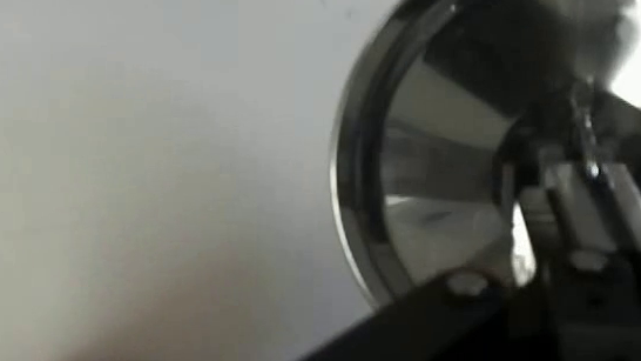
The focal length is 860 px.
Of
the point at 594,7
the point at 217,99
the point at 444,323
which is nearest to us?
the point at 444,323

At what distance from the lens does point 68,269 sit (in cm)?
29.6

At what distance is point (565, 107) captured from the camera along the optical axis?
17.9cm

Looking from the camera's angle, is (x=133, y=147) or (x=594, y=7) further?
(x=133, y=147)

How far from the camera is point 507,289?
0.399 feet

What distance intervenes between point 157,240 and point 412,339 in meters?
0.19

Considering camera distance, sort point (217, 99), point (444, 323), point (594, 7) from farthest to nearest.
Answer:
point (217, 99) → point (594, 7) → point (444, 323)

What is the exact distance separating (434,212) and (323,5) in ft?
0.36

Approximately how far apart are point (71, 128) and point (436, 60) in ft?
0.49

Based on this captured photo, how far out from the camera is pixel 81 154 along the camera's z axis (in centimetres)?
29.2

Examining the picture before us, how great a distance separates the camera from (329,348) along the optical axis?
0.361 ft

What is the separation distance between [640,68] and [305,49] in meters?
0.13

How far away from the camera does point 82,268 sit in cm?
29.5

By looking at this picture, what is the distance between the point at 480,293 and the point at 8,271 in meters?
0.22

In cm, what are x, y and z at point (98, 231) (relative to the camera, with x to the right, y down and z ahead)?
(-7.1, 1.6, 29.3)

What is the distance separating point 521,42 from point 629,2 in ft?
0.08

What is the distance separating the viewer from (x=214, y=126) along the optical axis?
0.28m

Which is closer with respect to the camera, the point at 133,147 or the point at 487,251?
the point at 487,251

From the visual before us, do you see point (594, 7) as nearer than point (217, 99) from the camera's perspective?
Yes

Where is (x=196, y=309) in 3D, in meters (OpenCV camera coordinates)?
(-0.039, 0.042, 0.291)

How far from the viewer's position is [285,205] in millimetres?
284

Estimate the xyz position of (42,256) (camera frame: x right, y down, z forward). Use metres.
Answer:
(-0.089, 0.024, 0.296)

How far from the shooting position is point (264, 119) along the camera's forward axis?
28.3 cm
